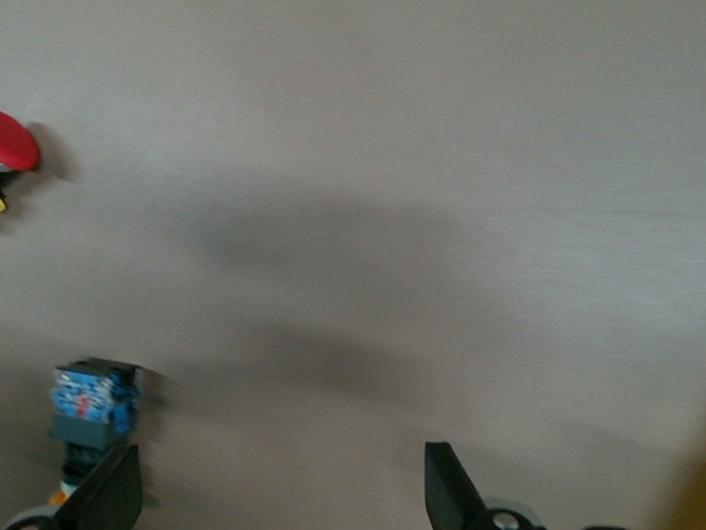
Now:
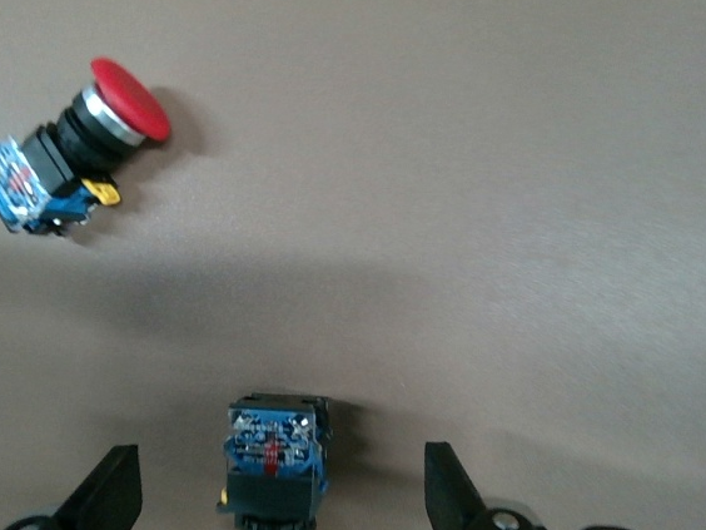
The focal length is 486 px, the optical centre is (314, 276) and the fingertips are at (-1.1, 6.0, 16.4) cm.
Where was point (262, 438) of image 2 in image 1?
[75, 392]
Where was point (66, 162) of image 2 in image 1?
out of view
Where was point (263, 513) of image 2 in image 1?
[74, 441]
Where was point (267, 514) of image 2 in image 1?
[76, 442]
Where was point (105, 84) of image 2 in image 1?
out of view
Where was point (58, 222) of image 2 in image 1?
out of view
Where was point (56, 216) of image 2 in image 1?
out of view
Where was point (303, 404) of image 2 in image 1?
[111, 370]
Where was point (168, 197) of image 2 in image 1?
[41, 208]
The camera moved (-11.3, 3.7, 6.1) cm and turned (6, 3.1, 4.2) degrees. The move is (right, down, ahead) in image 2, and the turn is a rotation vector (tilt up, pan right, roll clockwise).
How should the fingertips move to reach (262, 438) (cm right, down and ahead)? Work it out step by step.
Same point in image 1: (75, 392)
Lens distortion: small
Without the rotation = (75, 392) rotated by (-6, -3.1, -4.2) degrees = (44, 471)
Shift in x = 44 - 262 = -218 px
Pixels from centre = 44 - 314 = -270 px
Depth = (focal length * move right - pixels from centre * move ahead) / shift = (486 * (-11.3) - (-270) * 6.1) / (-218) = (-5491.8 - (-1647)) / (-218) = -3844.8 / (-218) = 17.6 cm
Right of the camera = (x - centre x) * depth / focal length = (262 - 314) * 17.6 / 486 = -1.9 cm
Down from the camera = (y - centre y) * depth / focal length = (438 - 276) * 17.6 / 486 = 5.9 cm
Offset = (right, down, depth) - fingertips = (-1.9, 5.9, 17.6) - (-1.1, 6.0, 16.4) = (-0.8, -0.1, 1.2) cm
Between the fingers? maybe
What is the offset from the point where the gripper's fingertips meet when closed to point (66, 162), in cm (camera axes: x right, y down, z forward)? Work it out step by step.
Same point in image 1: out of view, so can't triangulate
Depth ≈ 19.2 cm
Right of the camera = (x - centre x) * depth / focal length = (66 - 314) * 19.2 / 486 = -9.8 cm
Down from the camera = (y - centre y) * depth / focal length = (162 - 276) * 19.2 / 486 = -4.5 cm
Offset = (right, down, depth) - fingertips = (-9.8, -4.5, 19.2) - (-1.1, 6.0, 16.4) = (-8.7, -10.5, 2.8) cm
Between the fingers? no
